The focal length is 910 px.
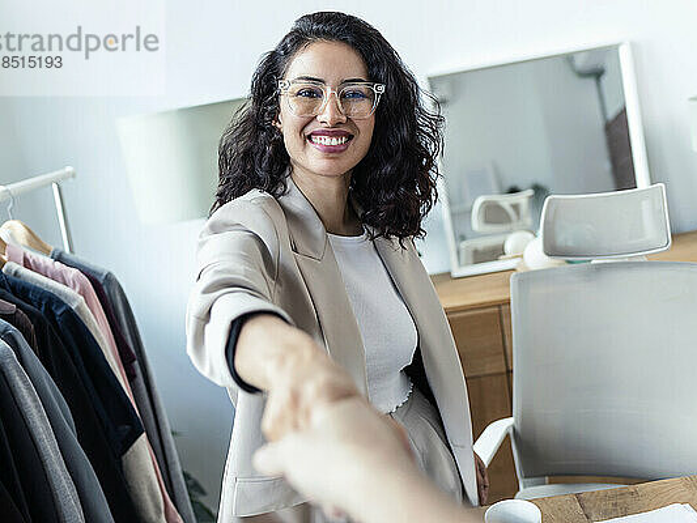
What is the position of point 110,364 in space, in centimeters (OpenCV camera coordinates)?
(-53, 23, 204)

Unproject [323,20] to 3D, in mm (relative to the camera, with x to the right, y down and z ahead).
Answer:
(-41, -403, 1513)

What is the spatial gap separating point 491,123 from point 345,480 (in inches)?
110

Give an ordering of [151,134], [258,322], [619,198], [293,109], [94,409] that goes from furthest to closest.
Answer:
[151,134]
[619,198]
[94,409]
[293,109]
[258,322]

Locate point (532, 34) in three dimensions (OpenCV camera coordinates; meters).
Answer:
(0.63, -0.77, 3.08)

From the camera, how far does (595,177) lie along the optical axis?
310 centimetres

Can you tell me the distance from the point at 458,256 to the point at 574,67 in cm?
75

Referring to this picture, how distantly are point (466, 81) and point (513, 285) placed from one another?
4.08 ft

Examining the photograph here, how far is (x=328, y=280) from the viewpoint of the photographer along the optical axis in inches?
55.3

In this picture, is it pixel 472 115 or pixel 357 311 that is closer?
pixel 357 311

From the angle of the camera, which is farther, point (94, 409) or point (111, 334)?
point (111, 334)

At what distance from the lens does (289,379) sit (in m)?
0.47

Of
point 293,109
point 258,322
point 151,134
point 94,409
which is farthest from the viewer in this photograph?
point 151,134

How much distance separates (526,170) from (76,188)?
61.2 inches

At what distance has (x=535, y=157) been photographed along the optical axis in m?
3.09

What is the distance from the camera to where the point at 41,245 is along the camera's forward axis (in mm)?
2310

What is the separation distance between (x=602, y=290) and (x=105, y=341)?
1112mm

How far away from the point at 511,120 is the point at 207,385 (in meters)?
1.43

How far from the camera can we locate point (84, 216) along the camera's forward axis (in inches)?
125

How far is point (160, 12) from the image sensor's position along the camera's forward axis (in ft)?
10.0

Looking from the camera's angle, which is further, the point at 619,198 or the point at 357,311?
the point at 619,198

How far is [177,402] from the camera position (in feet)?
10.8

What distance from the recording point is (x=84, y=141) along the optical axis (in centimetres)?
313
